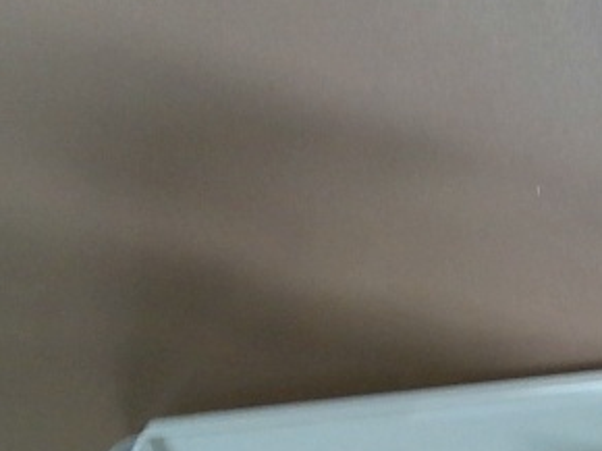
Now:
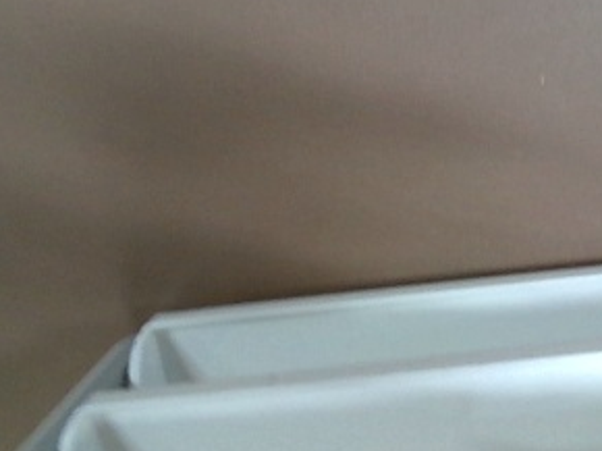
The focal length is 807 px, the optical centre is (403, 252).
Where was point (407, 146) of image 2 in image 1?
[406, 254]
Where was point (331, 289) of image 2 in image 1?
[329, 393]
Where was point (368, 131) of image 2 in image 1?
[367, 240]
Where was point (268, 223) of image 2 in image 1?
[267, 328]
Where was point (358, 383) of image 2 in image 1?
out of view
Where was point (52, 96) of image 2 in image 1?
[52, 205]
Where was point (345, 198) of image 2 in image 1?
[344, 304]
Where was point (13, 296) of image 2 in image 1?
[7, 400]
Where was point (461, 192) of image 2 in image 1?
[459, 298]
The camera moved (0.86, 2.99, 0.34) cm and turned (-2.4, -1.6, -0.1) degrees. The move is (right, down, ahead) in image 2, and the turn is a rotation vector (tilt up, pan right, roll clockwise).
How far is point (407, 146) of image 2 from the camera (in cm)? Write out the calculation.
Match in image 1: (406, 254)
Lens distortion: small
Without the rotation = (406, 254) rotated by (2.4, 1.6, 0.1) degrees = (429, 220)
Disparity in y = 220 - 146 = 74 px
Pixels from centre = 220 - 252 = -32 px
Depth = (focal length * move down - pixels from centre * move ahead) / disparity = (807 * 2.99 - (-32) * 0.34) / 74 = (2412.93 - (-10.88)) / 74 = 2423.81 / 74 = 32.8 cm
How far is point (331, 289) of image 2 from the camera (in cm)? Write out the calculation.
Match in image 1: (329, 393)
Lens distortion: small
Without the rotation = (329, 393) rotated by (2.4, 1.6, 0.1) degrees = (352, 358)
Disparity in y = 358 - 289 = 69 px
Pixels from centre = 358 - 252 = 106 px
Depth = (focal length * move down - pixels from centre * move ahead) / disparity = (807 * 2.99 - 106 * 0.34) / 69 = (2412.93 - 36.04) / 69 = 2376.89 / 69 = 34.4 cm
